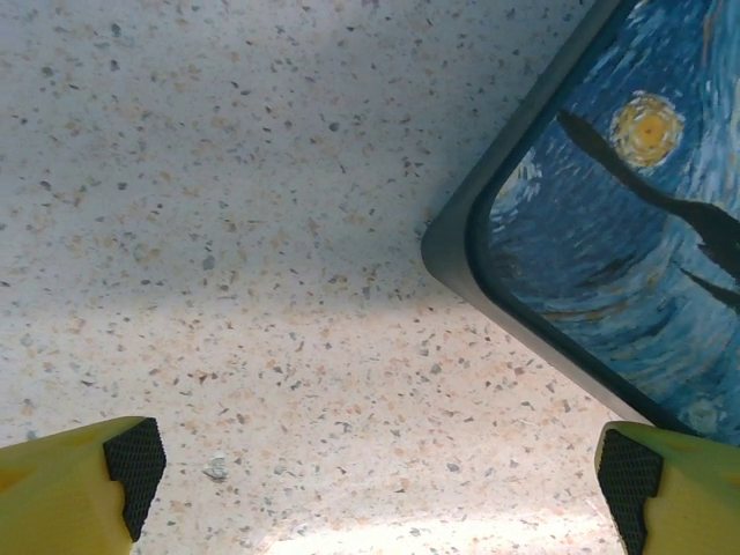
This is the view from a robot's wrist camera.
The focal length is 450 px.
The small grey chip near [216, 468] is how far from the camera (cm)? Roughly 15.4 cm.
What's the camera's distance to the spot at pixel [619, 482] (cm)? Roughly 8.6 cm.
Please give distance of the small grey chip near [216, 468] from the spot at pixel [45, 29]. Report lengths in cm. Roughly 15.9 cm.
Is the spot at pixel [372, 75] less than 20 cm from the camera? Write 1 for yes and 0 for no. 1
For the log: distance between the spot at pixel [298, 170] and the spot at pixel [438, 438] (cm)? Roughly 10.4 cm.
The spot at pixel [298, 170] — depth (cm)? Roughly 15.2 cm.
